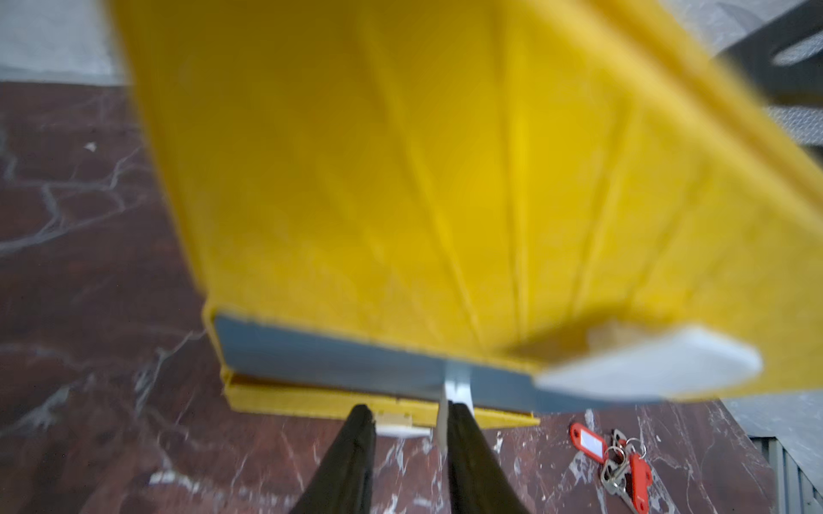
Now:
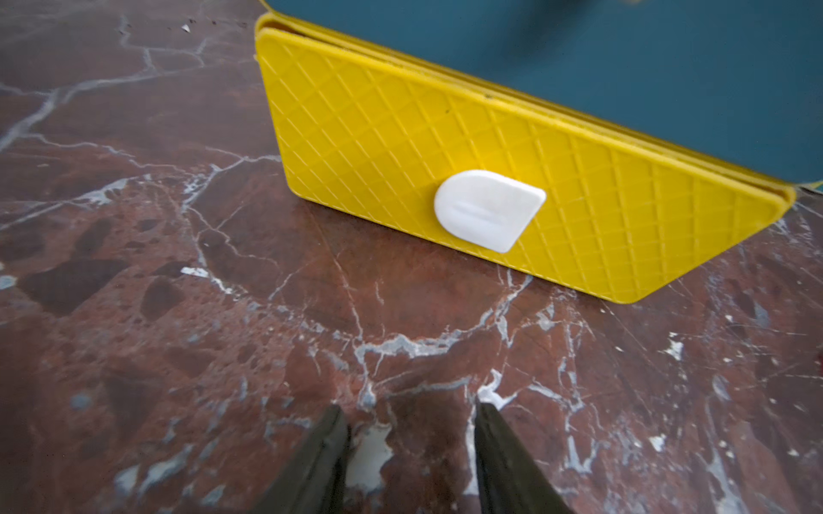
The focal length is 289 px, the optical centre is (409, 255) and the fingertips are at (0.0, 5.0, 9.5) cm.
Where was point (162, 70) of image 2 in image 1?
[74, 220]
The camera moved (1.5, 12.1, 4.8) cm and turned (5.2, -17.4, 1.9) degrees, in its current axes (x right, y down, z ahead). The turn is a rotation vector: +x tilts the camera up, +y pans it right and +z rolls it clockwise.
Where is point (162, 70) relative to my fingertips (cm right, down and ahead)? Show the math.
Match in image 1: (74, 220)
Lens distortion: small
Without the rotation = (74, 220) rotated by (-5.2, 17.4, -1.9) degrees = (230, 259)
Shift in y = 259 - 70 = 189 px
Pixels from centre = 259 - 255 = 4 px
Depth = (focal length * move down - pixels from centre * move ahead) / shift = (289 * 12.1 - 4 * 4.8) / 189 = (3496.9 - 19.2) / 189 = 3477.7 / 189 = 18.4 cm
Right of the camera ~ -15.8 cm
Down from the camera ~ -11.1 cm
Offset = (right, down, depth) - fingertips = (-15.8, -11.1, 18.4) - (0.0, 5.0, 9.5) = (-15.8, -16.1, 8.9) cm
If I closed now, would that point be between the fingertips? no
